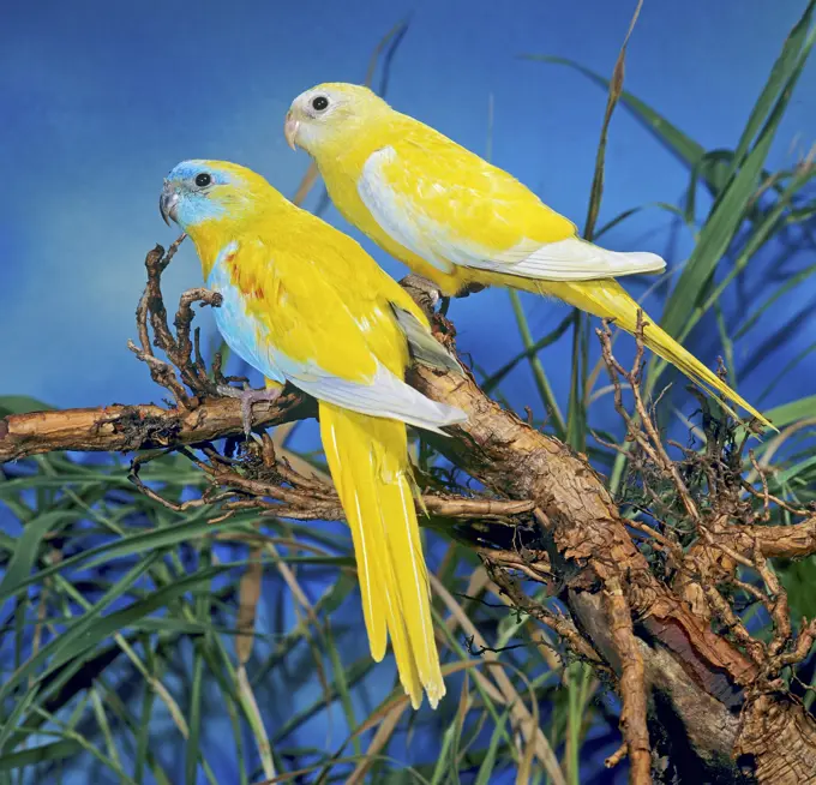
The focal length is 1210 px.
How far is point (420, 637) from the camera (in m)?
0.398
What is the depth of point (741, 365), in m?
0.510
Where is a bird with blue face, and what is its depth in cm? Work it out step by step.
Pixel: (333, 363)
Edge pixels: (237, 166), (443, 694)
Apparent size = sqrt((443 - 237)^2 + (694 - 166)^2) = 567 px
True size: about 19.4 cm
Distance from the camera = focal length * true size / apparent size = 1210 * 19.4 / 567 = 41.4 cm
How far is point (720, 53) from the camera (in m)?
0.512
